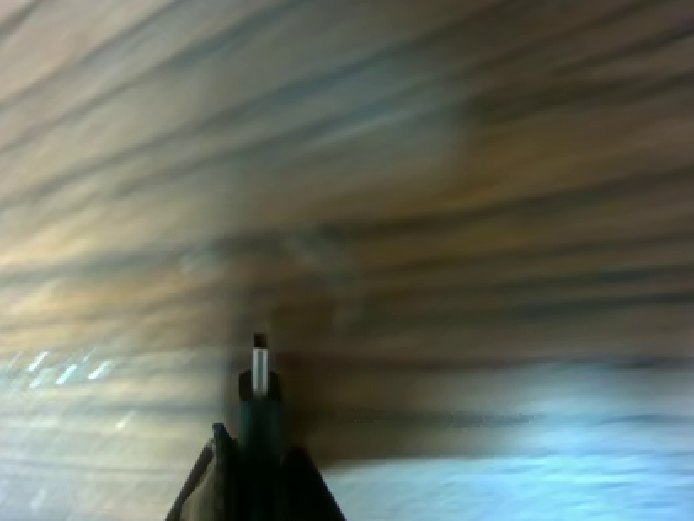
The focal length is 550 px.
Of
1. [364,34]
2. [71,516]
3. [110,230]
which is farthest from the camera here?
[71,516]

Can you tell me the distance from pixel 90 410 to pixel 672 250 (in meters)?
0.106

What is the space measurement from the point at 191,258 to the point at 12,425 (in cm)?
7.4

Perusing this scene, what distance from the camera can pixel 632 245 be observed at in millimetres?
70

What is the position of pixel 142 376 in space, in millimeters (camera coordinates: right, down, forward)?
(-39, 22, 101)

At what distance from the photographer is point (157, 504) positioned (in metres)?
0.117

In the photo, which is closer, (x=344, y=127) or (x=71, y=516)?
(x=344, y=127)

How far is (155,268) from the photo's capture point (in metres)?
0.089

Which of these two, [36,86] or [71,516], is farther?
[71,516]

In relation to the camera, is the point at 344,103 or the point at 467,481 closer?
the point at 344,103

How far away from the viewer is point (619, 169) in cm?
6.7

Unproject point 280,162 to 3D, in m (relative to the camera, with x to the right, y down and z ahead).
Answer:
(-0.009, -0.014, 0.076)

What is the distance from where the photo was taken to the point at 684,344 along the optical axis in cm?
7.4

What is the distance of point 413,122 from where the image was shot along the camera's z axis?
0.070 meters

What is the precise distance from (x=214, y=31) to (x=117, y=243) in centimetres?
3.9

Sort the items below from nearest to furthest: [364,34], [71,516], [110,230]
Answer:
1. [364,34]
2. [110,230]
3. [71,516]

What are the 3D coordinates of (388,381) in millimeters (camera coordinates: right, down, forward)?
(6, 19, 87)

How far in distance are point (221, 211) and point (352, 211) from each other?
0.020 meters

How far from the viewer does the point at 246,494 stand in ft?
0.254

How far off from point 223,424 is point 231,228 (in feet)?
0.133

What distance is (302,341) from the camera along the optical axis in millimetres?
88

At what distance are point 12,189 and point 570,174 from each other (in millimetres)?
86

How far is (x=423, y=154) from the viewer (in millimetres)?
71
